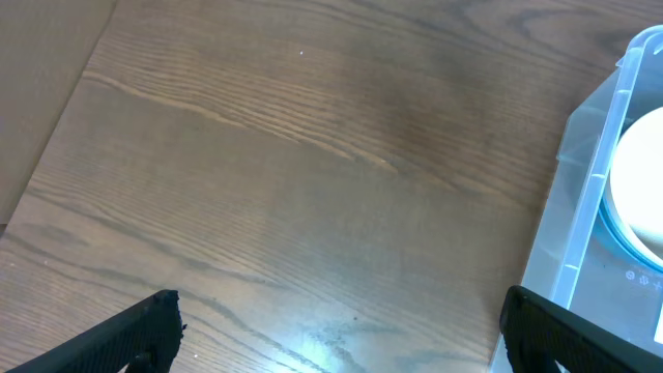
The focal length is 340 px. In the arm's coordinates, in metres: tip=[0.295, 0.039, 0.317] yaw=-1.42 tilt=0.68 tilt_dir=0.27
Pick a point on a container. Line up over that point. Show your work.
Container: pixel (608, 296)
Where the gripper would land: (357, 272)
Error right in the picture ≈ 0.282 m
Error up in the picture ≈ -0.024 m
Picture right, in the arm's axes = (cos(yaw), sin(yaw)) = (cos(-1.42), sin(-1.42)) = (0.150, -0.989)
Picture up, in the arm's axes = (-sin(yaw), cos(yaw)) = (0.989, 0.150)
Move = error right * picture right + error up * picture up = 0.282 * (0.150, -0.989) + (-0.024) * (0.989, 0.150) = (0.019, -0.282) m
Goal = tip + move = (0.295, 0.039) + (0.019, -0.282) = (0.314, -0.243) m
Length of the move = sqrt(0.019^2 + (-0.282)^2) = 0.283 m
Lined up to begin with (within 0.02 m)? 0.283 >= 0.02, so no
